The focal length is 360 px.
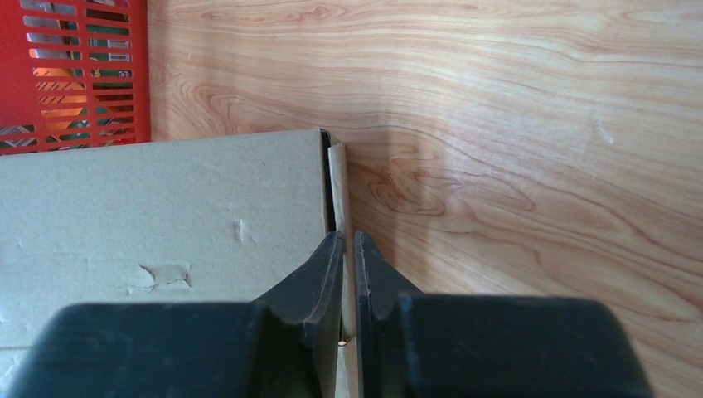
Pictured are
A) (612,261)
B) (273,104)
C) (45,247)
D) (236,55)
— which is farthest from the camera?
(236,55)

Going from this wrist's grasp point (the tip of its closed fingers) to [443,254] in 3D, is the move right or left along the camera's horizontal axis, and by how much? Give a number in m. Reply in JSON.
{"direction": "right", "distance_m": 0.049}

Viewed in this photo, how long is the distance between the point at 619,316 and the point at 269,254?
0.415ft

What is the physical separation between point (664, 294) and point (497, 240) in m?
0.051

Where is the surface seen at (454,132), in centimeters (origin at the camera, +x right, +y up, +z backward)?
(4.4, 2.7, -14.5)

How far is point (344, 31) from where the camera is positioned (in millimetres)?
182

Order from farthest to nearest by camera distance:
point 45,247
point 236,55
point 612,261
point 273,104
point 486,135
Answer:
point 236,55 > point 273,104 > point 45,247 > point 486,135 > point 612,261

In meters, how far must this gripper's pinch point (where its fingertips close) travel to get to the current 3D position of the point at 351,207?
0.052

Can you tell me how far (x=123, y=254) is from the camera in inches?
6.13

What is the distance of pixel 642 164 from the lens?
0.102 metres

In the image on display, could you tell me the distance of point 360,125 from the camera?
0.185 metres

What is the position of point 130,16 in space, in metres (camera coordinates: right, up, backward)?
(-0.246, 0.204, -0.399)

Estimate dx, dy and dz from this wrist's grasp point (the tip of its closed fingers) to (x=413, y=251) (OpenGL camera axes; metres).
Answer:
(0.037, -0.008, -0.022)

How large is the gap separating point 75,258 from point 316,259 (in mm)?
123

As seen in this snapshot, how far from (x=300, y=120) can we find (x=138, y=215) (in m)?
0.108

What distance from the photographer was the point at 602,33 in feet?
0.342

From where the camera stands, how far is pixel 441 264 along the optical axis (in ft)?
0.525

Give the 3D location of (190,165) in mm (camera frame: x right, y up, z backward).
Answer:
(-68, 14, -153)

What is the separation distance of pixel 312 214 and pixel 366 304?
7.6 cm

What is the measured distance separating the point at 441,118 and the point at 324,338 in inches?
4.15

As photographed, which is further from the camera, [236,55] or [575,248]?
[236,55]

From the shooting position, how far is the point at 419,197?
0.164 metres

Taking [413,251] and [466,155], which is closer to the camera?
[466,155]

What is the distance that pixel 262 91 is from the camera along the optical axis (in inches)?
9.88

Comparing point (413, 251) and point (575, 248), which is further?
point (413, 251)

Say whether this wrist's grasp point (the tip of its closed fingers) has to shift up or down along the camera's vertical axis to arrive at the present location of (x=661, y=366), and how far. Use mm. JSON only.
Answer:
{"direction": "down", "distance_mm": 33}

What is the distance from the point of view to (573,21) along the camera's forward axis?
0.358ft
